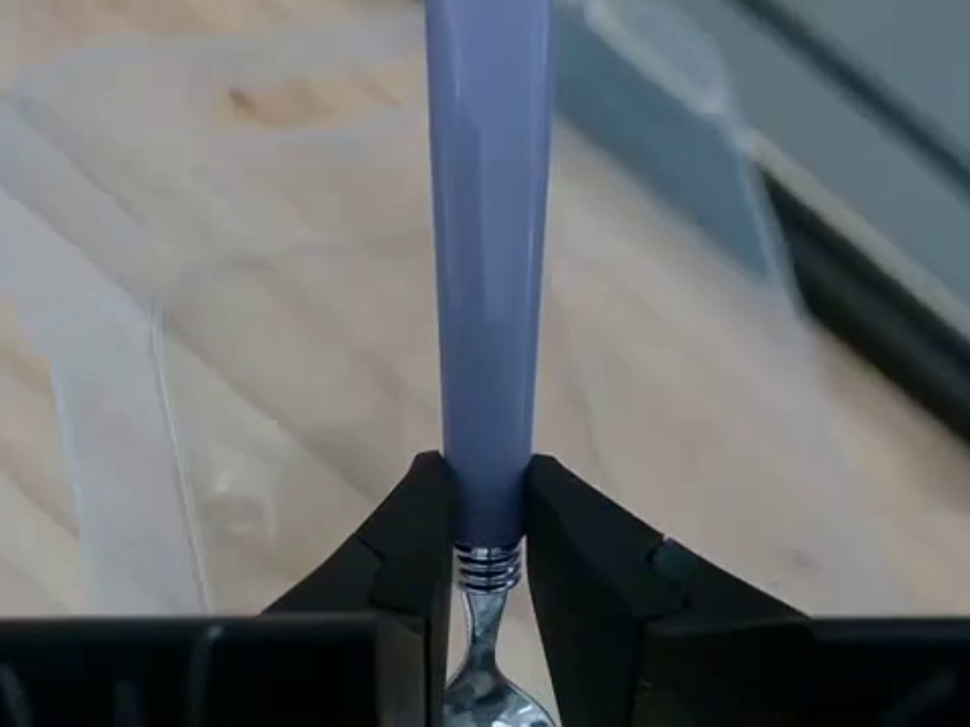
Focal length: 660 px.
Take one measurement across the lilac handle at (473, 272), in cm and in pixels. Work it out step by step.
Real span: about 1.4 cm
Endpoints: (436, 274), (540, 270)
Span in the image = sqrt((540 - 436)^2 + (274 - 270)^2) = 104 px
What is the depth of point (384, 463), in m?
0.190
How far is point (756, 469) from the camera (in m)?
0.206
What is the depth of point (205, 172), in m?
0.198
